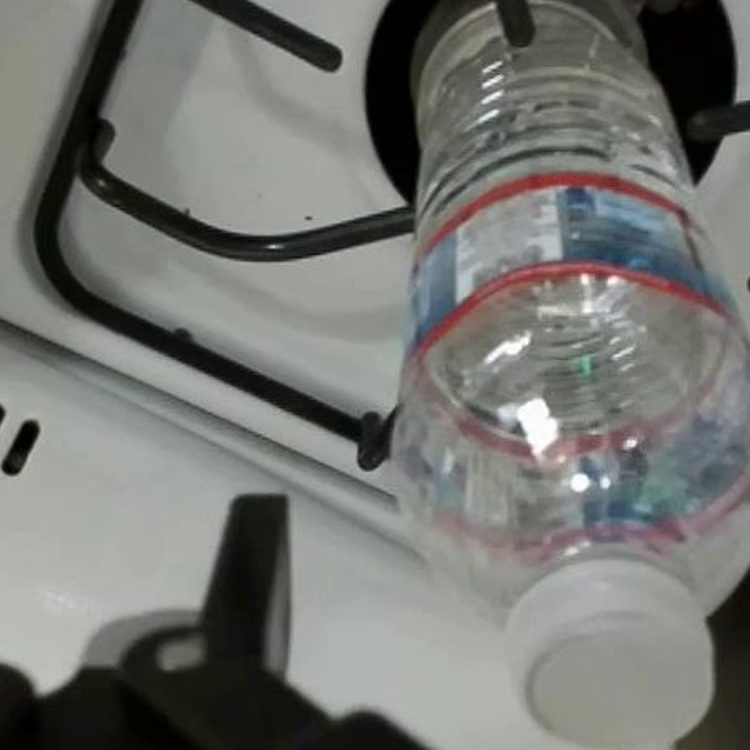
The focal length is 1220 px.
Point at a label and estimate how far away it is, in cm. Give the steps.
Pixel: (574, 222)
Endpoints: (413, 271), (691, 237)
Size in the image = sqrt((691 - 413)^2 + (271 - 237)^2) = 280 px
True size ≈ 5.3 cm
Depth = focal length * true size / size in the image = 1220 * 5.3 / 280 = 23.1 cm
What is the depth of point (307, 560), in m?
0.374
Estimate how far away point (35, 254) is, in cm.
35.4
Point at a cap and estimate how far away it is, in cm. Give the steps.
Pixel: (610, 622)
Endpoints: (510, 655), (712, 655)
Size in the image = 712 - 510 = 202 px
True size ≈ 2.7 cm
Depth = focal length * true size / size in the image = 1220 * 2.7 / 202 = 16.3 cm
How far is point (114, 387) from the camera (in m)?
0.376
